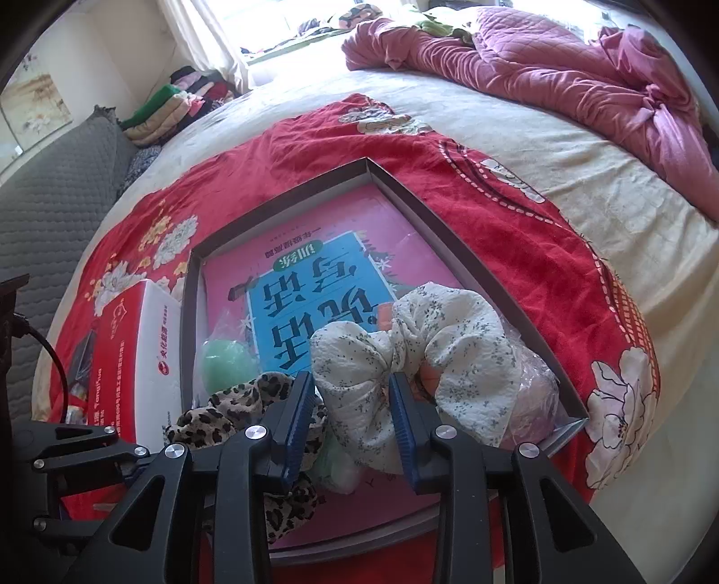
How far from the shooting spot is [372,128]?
0.38 meters

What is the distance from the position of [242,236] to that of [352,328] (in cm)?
20.9

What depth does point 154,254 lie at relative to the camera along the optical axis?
1.252 feet

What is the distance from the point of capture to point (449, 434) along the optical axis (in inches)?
2.99

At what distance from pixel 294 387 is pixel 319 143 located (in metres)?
0.37

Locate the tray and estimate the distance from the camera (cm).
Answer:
(472, 265), 17.3 cm

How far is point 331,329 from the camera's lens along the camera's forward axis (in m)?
0.14

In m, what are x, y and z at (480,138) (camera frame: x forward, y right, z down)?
(0.302, 0.173, -0.233)

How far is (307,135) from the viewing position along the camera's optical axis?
41.1cm

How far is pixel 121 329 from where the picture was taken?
0.16m

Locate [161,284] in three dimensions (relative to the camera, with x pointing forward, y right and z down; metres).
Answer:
(0.303, -0.254, -0.031)

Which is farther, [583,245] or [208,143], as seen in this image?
[208,143]

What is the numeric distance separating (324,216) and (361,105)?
361 millimetres

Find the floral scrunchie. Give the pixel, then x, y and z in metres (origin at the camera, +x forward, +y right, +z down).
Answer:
(417, 346), at (0.126, 0.029, 0.018)

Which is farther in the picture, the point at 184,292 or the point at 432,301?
the point at 184,292

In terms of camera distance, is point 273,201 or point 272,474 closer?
point 272,474

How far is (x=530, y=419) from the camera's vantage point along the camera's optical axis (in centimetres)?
10.3

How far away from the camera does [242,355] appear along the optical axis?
0.568 ft

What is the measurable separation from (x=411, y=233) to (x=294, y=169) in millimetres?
232
